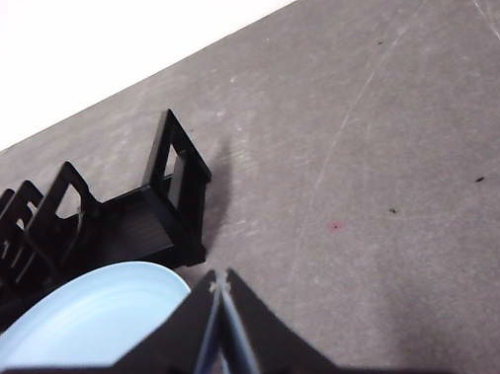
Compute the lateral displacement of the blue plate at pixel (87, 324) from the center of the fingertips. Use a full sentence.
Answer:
The sideways correction needed to align the end effector with the blue plate at pixel (87, 324) is 9.9 centimetres to the left.
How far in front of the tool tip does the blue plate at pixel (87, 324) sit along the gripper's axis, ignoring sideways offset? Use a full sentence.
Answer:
Ignoring sideways offset, the blue plate at pixel (87, 324) is ahead of the fingertips along the approach axis by 16.1 centimetres.
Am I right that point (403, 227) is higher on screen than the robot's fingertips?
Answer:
Yes.
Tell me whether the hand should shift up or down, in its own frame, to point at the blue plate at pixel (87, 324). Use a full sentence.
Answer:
To aim directly at the blue plate at pixel (87, 324), the end effector must shift, in its own frame, down.
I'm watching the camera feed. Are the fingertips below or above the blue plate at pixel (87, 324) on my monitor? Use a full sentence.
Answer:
In the picture, the fingertips are above the blue plate at pixel (87, 324).
